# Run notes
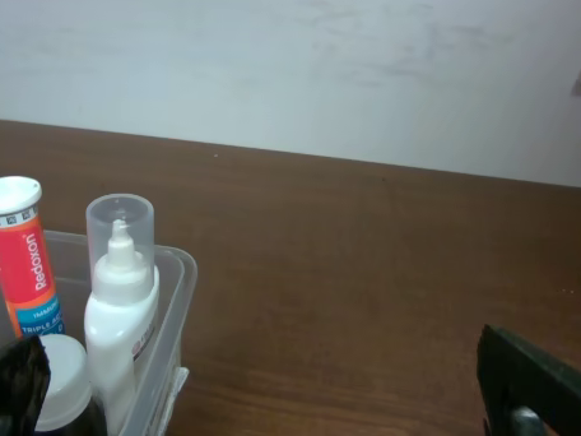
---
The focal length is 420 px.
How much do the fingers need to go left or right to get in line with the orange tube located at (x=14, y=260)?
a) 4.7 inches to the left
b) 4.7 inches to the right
a)
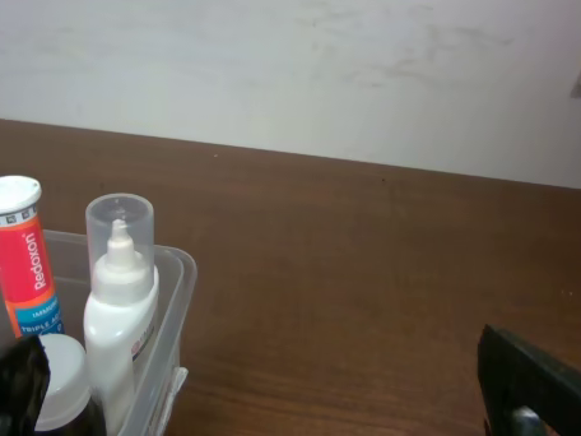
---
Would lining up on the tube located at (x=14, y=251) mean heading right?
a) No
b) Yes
a)
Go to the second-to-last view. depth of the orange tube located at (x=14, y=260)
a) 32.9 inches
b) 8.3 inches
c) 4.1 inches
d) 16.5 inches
b)
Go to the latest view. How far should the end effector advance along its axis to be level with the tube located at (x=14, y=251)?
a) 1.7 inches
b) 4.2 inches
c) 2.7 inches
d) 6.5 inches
b)
